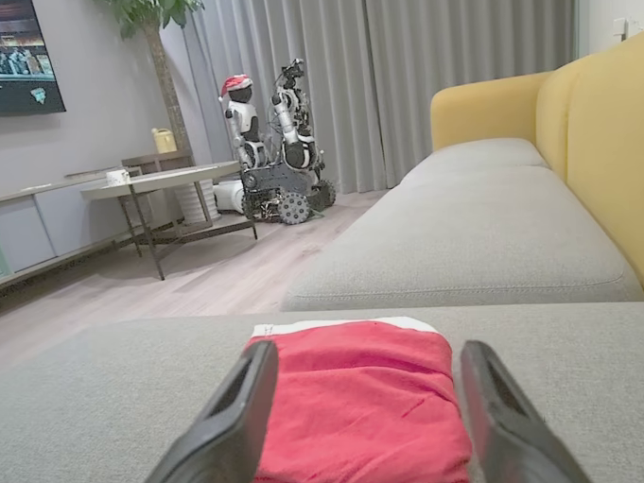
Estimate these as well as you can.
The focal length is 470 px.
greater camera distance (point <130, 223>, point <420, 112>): Point <420, 112>.
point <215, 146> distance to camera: 4.36 metres.
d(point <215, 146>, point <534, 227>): 3.87 metres.
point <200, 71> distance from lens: 4.24 metres.
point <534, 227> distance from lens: 0.80 metres.
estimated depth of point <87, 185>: 2.63 metres.
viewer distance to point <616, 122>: 0.86 metres.
